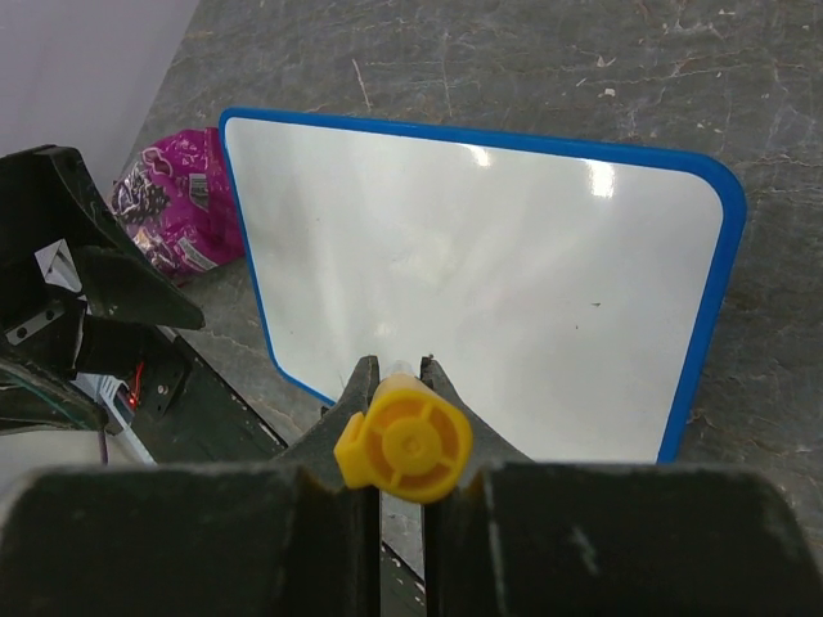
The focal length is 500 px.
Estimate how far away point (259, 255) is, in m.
0.35
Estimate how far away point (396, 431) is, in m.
0.07
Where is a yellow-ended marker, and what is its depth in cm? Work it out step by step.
Position in the image: (406, 449)
Edges: (376, 487), (441, 399)
Size in pixels = √((441 − 376)² + (487 − 399)²) = 109 px
Actual size ≈ 1.5 cm
Distance from the camera = focal length × actual size ÷ size in pixels = 500 × 1.5 ÷ 109 = 6.9 cm
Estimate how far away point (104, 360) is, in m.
0.52
